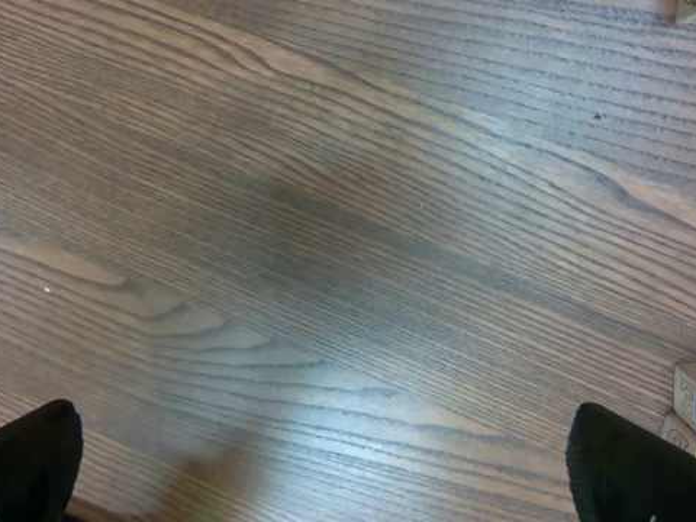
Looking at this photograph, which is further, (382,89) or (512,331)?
(512,331)

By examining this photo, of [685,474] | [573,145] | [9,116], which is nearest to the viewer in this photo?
[685,474]

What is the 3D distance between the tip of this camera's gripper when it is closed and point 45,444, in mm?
49

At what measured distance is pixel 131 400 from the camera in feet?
1.029

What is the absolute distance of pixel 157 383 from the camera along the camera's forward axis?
30.8cm

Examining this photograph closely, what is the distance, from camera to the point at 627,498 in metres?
0.080

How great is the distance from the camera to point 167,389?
1.012 feet

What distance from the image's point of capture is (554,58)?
24.2 cm

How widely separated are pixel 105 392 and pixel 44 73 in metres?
0.208

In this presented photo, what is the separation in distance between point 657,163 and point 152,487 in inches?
14.80

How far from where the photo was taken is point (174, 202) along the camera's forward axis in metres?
0.277

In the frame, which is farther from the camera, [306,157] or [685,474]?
[306,157]

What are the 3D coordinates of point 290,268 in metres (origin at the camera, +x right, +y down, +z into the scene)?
(-0.035, 0.005, 0.280)

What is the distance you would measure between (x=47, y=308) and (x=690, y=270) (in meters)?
0.388

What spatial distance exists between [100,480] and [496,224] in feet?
1.073

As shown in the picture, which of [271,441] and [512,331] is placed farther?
[271,441]

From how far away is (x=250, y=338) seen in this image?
29.4cm

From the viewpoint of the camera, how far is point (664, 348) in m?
0.270

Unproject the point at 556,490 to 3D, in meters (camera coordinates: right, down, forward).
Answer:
(0.129, 0.143, 0.298)

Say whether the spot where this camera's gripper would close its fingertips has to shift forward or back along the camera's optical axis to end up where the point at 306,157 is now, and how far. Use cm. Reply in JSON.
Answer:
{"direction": "forward", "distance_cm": 16.9}

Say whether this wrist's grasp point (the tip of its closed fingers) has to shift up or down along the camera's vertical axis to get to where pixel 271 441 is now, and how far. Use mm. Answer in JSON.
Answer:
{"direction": "down", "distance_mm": 86}

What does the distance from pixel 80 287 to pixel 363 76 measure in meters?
0.221

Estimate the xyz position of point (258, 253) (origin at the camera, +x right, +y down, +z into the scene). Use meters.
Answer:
(-0.054, -0.005, 0.280)

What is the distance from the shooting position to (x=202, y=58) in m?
0.257

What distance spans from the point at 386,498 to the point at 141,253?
0.225 m

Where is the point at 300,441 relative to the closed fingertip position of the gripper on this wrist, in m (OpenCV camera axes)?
(-0.025, 0.085, 0.213)

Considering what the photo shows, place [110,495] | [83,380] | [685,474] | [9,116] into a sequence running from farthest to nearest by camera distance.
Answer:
[110,495] → [83,380] → [9,116] → [685,474]
